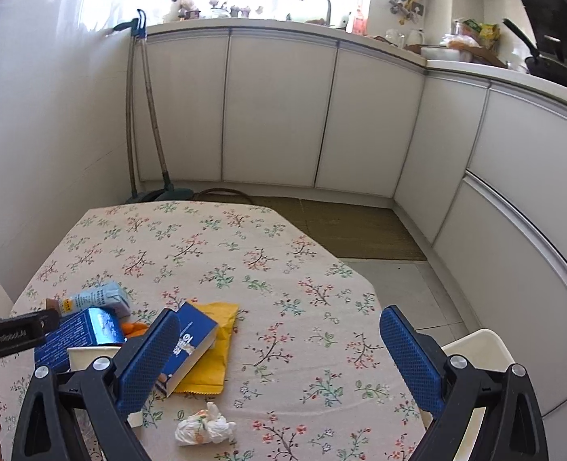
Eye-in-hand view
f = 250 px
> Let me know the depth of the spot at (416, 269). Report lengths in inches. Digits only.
33.0
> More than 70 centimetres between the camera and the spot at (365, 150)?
yes
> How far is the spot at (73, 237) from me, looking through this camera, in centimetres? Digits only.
38.0
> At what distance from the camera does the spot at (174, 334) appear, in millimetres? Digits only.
94
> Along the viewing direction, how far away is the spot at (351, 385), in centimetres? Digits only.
24.2
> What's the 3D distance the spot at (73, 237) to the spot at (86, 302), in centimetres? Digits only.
26.2
